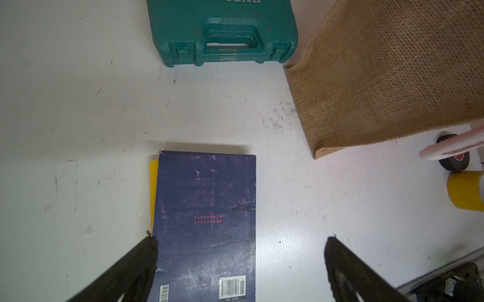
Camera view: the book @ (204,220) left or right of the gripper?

Left

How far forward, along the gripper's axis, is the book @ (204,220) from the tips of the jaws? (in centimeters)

Approximately 11.0 centimeters

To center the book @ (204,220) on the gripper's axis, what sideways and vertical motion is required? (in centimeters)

5.3 centimeters left, then 10.4 centimeters down

